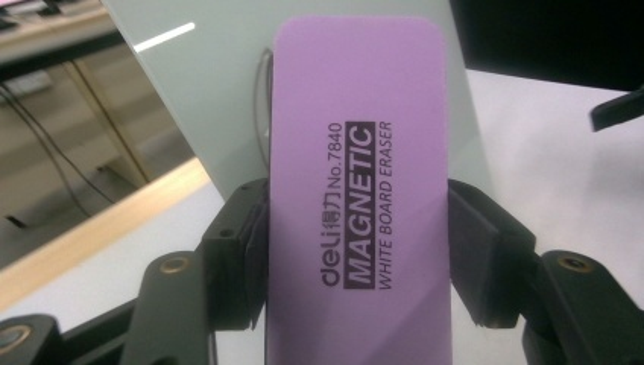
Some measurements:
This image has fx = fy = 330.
| 3D dist point x=23, y=234 to point x=418, y=274 | 1.954 m |
| measured depth of point x=348, y=163 | 0.083 m |
| foreground pick, point x=561, y=60 vs point x=132, y=128 | point x=561, y=60 |
